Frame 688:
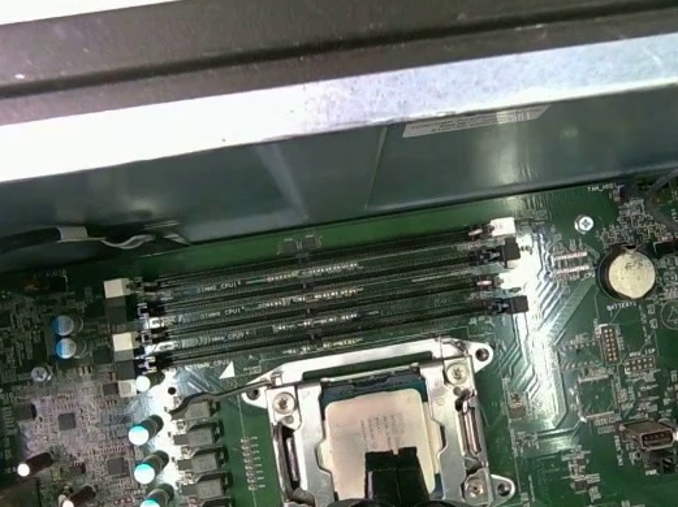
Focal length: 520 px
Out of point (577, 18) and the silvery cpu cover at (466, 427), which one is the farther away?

the silvery cpu cover at (466, 427)

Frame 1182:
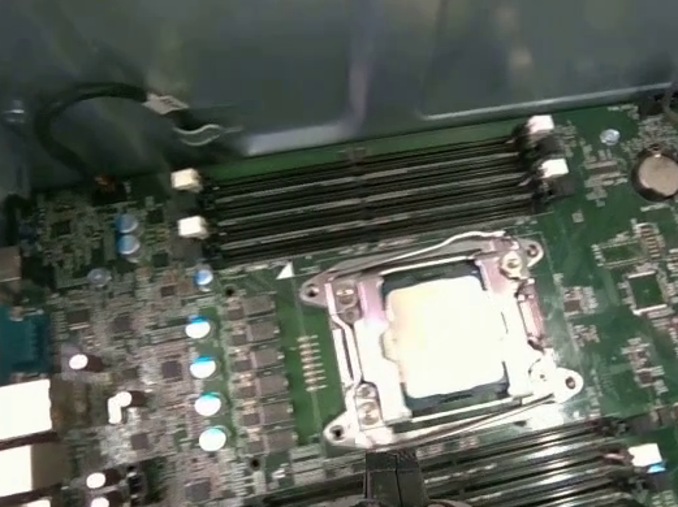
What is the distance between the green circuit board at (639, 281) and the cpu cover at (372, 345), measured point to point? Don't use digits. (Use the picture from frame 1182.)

twelve centimetres

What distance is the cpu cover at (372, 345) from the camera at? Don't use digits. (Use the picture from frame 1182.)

twenty centimetres

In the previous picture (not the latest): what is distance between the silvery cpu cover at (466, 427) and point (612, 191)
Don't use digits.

twelve centimetres

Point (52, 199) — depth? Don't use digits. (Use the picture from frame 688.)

thirteen centimetres

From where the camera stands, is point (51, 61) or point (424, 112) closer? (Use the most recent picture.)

point (51, 61)

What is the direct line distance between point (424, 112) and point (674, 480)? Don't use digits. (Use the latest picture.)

eighteen centimetres

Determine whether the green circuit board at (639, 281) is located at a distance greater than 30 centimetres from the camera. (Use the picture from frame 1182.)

no

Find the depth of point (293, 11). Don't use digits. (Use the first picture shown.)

six centimetres

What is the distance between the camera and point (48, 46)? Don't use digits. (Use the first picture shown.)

six centimetres

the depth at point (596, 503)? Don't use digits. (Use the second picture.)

eighteen centimetres

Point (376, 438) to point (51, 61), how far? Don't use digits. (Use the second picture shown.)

sixteen centimetres

